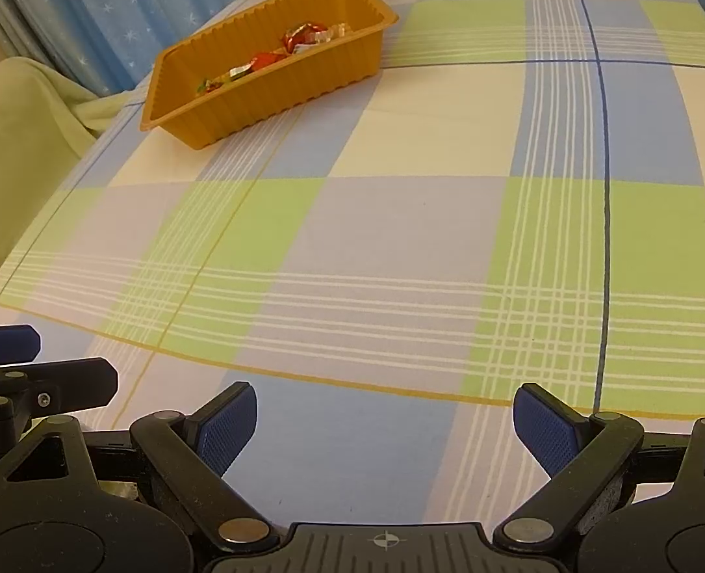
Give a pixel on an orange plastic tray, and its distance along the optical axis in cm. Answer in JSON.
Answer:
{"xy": [231, 117], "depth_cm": 46.9}

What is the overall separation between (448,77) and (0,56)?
1639 mm

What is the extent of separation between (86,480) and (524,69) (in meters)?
0.472

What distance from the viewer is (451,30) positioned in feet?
1.635

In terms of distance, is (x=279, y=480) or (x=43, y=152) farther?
(x=43, y=152)

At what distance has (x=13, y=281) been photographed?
47.3 centimetres

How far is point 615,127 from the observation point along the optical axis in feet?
1.103

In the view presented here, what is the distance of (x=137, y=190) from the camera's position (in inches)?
19.23

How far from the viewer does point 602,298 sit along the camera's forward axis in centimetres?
25.9

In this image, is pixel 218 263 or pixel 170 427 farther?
pixel 218 263

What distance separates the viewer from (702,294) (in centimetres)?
23.5

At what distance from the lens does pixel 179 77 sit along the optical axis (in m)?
0.562

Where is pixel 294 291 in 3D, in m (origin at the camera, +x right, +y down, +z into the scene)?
(-0.040, 0.003, 0.335)

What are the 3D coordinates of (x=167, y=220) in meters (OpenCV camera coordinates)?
(-0.175, -0.061, 0.434)

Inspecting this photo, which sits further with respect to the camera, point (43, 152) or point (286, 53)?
point (43, 152)

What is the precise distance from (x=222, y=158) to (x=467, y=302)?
0.997 feet

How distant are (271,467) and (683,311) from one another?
253mm

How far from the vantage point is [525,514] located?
61 mm
